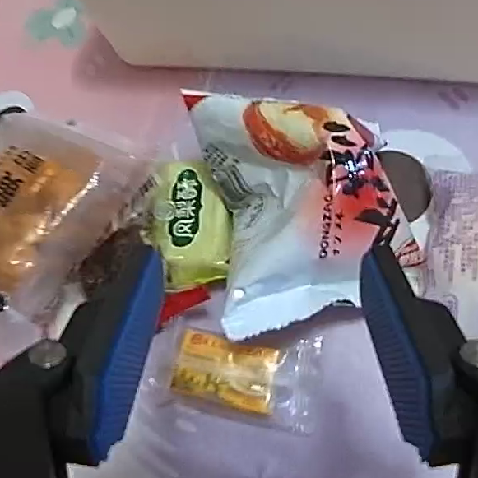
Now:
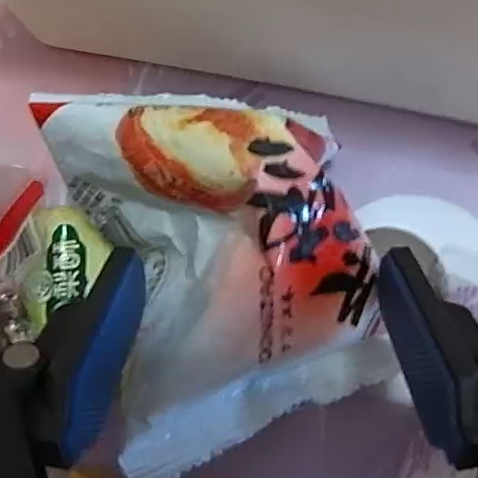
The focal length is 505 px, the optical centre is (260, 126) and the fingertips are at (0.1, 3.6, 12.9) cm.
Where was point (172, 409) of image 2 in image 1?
[260, 288]
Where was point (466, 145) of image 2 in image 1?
[434, 95]
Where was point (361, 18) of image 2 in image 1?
[350, 15]
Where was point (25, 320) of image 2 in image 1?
[153, 230]
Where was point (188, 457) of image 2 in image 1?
[268, 324]
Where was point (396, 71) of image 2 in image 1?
[377, 48]
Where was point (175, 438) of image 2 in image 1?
[259, 310]
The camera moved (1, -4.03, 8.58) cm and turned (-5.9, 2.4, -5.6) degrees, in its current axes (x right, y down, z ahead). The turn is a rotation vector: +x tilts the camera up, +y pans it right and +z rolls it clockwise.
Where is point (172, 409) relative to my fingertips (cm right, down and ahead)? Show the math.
In image 1: (260, 288)
Lens distortion: too large to triangulate
Depth ≈ 11.1 cm
Right of the camera ≈ -2.2 cm
Down from the camera ≈ 7.1 cm
Offset = (right, down, depth) - fingertips = (-2.2, 7.1, 11.1) - (0.1, 3.6, 12.9) = (-2.3, 3.5, -1.8) cm
Would closing now pinch that exact spot? no
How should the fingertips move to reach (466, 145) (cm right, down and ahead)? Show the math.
In image 1: (434, 95)
Lens distortion: large, but it has little effect on this depth
With the camera's turn undone = (434, 95) rotated by (5.9, -2.4, 5.6) degrees = (417, 59)
Parallax in y = 59 - 145 = -86 px
Pixels from centre = 59 - 126 = -67 px
Depth = (focal length * move down - pixels from centre * move ahead) / parallax = (505 * (-4.03) - (-67) * 8.58) / (-86) = (-2035.15 - (-574.86)) / (-86) = -1460.29 / (-86) = 17.0 cm
Right of the camera ≈ 7.4 cm
Down from the camera ≈ 0.7 cm
Offset = (right, down, depth) - fingertips = (7.4, 0.7, 17.0) - (0.1, 3.6, 12.9) = (7.3, -2.9, 4.1) cm
Would closing now pinch that exact spot? no
